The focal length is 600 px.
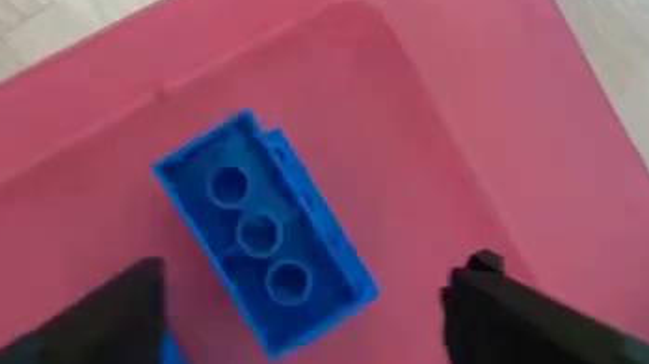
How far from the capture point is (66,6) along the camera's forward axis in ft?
0.644

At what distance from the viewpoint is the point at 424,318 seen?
226mm

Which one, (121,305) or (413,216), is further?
(413,216)

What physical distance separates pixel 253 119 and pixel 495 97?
113 mm

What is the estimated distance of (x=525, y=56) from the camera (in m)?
0.245

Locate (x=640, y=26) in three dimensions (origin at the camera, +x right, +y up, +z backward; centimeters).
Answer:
(12.5, 6.2, -26.0)

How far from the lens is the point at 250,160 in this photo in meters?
0.168

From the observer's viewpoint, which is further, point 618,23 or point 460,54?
point 618,23

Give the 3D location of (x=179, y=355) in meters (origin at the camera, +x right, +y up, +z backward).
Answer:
(-0.045, -0.054, -0.183)

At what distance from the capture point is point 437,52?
234 mm

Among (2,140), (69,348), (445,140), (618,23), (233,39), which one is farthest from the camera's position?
(618,23)

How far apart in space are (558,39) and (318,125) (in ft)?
0.341

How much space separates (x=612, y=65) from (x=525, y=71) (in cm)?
3.8

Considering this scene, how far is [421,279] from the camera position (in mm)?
226

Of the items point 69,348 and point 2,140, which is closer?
point 69,348

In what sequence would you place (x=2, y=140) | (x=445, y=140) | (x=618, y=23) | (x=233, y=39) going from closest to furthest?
(x=2, y=140), (x=233, y=39), (x=445, y=140), (x=618, y=23)

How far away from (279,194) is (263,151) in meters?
0.013

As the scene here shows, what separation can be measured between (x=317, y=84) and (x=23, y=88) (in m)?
0.102

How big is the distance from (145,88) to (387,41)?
0.091 metres

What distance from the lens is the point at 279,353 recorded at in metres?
0.168

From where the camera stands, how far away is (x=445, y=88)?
23.4 centimetres

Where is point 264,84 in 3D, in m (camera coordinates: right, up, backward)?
(-0.022, 0.035, -0.214)

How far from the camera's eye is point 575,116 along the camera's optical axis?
9.81 inches
